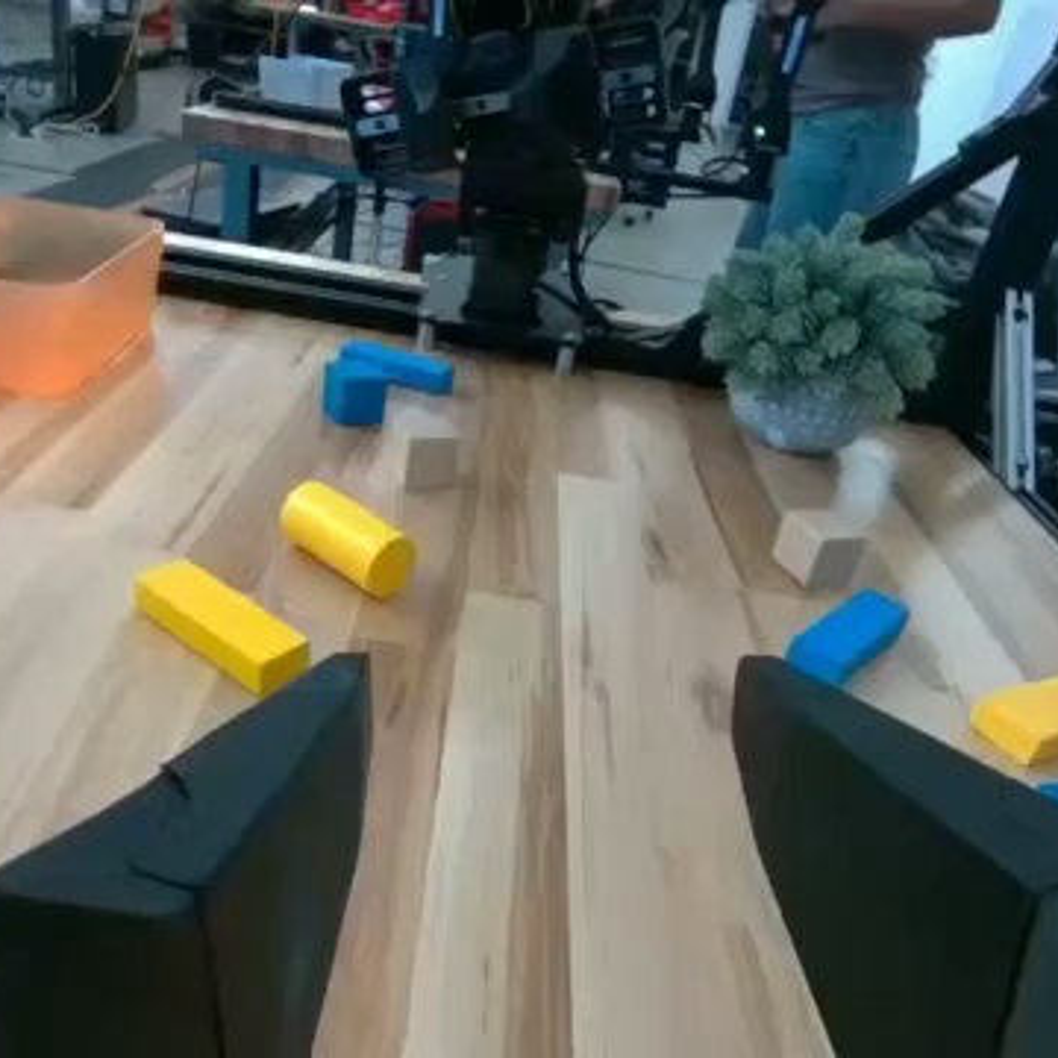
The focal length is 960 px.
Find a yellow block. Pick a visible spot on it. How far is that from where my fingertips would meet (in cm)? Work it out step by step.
Where the fingertips would meet: pixel (570, 704), depth ≈ 11.0 cm
Yellow block: pixel (198, 606), depth ≈ 36.6 cm
Ahead = object depth - fingertip depth = 36.6 - 11.0 = 25.6 cm
Right of the fingertips ≈ -11.9 cm
Down from the fingertips ≈ 0.7 cm
Straight-line distance = sqrt(ahead^2 + right^2 + down^2) = sqrt(25.6^2 + (-11.9)^2 + 0.7^2) = 28.2 cm
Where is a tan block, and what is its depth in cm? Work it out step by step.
Pixel: (818, 548)
Edges: (781, 532), (855, 569)
Size in the image = sqrt((855 - 781)^2 + (569 - 532)^2) = 83 px
Real size ≈ 4.1 cm
Distance from the camera = focal length * real size / size in the image = 960 * 4.1 / 83 = 47.4 cm
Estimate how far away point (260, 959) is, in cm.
6.8
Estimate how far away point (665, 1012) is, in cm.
26.2
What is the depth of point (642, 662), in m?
0.41
